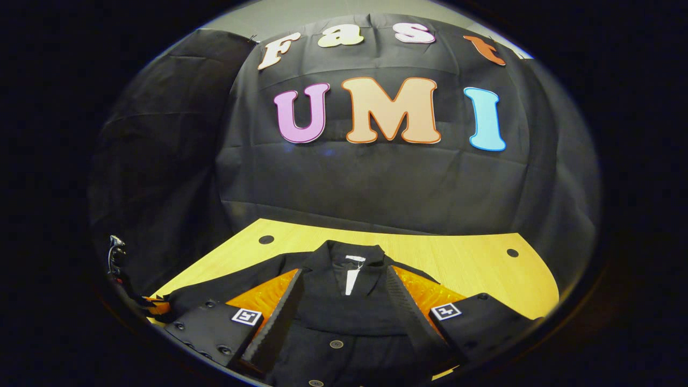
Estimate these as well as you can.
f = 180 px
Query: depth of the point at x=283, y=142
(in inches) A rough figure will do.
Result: 28 in
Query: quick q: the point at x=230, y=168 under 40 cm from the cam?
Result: nope
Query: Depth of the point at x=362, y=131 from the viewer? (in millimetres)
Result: 612 mm
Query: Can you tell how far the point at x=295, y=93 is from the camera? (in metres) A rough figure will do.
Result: 0.61 m
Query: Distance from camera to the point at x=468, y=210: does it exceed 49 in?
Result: nope
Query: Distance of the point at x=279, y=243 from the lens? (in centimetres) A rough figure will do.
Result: 53 cm
